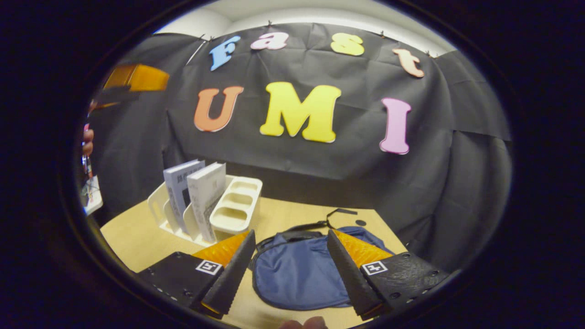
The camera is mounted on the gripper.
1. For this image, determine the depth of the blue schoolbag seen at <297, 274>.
The blue schoolbag seen at <297, 274> lies at roughly 31.2 cm from the camera.
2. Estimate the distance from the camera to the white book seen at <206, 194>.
From where the picture was taken, the white book seen at <206, 194> is about 36.5 cm away.
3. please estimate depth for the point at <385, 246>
The z-distance from the camera to the point at <385, 246> is 45.8 cm.
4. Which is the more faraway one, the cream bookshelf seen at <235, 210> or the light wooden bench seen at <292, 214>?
Measured from the camera, the farther of the cream bookshelf seen at <235, 210> and the light wooden bench seen at <292, 214> is the light wooden bench.
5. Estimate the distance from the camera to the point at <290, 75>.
Measured from the camera, the point at <290, 75> is 59.6 cm away.
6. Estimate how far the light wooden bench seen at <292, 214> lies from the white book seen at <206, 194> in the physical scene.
From the white book seen at <206, 194> to the light wooden bench seen at <292, 214> it is 41.6 cm.
